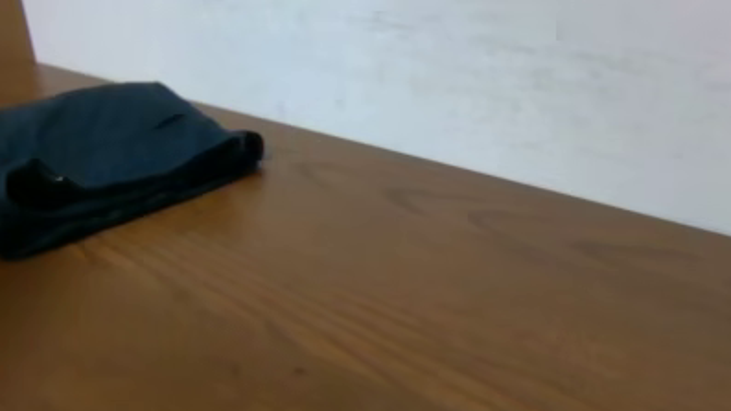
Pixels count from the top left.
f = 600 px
Which is farther from the spot the photo was taken from, the spot at pixel [91, 194] or the spot at pixel [391, 297]?
the spot at pixel [91, 194]
Give an estimate of the distance between the spot at pixel [295, 196] and the spot at pixel [91, 194]. Report lengths in centimeters.
roughly 17.2 centimetres
I'd like the distance from the camera to the plain white wall at pixel [588, 72]. Report lengths in centimeters.
roughly 55.3 centimetres
